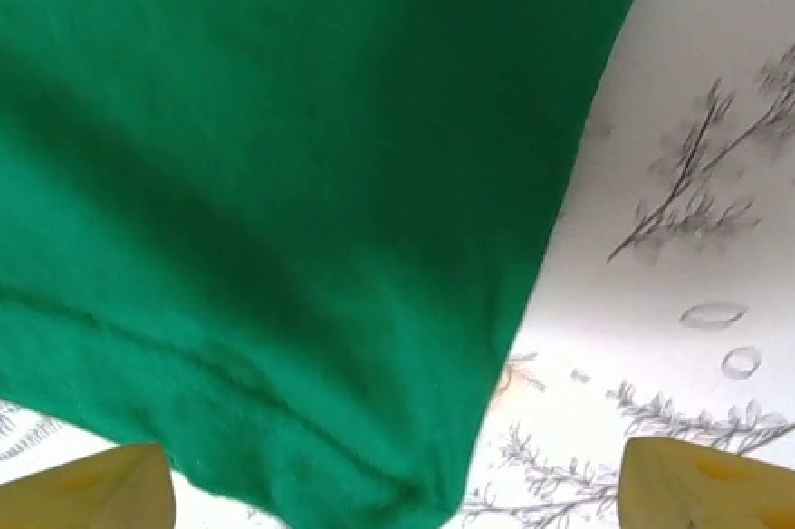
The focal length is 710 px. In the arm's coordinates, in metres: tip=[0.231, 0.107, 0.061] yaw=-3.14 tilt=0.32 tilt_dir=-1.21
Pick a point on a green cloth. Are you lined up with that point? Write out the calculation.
Green cloth: at (203, 69)
Spot straight below the gripper: (420, 357)
Gap right in the image ≈ -0.039 m
Gap up in the image ≈ 0.056 m
Image right, in the arm's axes = (cos(yaw), sin(yaw)) = (cos(-3.14), sin(-3.14)) = (-1.000, -0.002)
Image up, in the arm's axes = (-sin(yaw), cos(yaw)) = (0.002, -1.000)
Move = gap right × image right + gap up × image up = -0.039 × (-1.000, -0.002) + 0.056 × (0.002, -1.000) = (0.039, -0.056) m
New position = tip + move = (0.231, 0.107) + (0.039, -0.056) = (0.270, 0.051) m
Length of the move = √(0.039² + (-0.056)²) = 0.068 m
Lined up (within 0.02 m)? 0.068 ≥ 0.02, so no
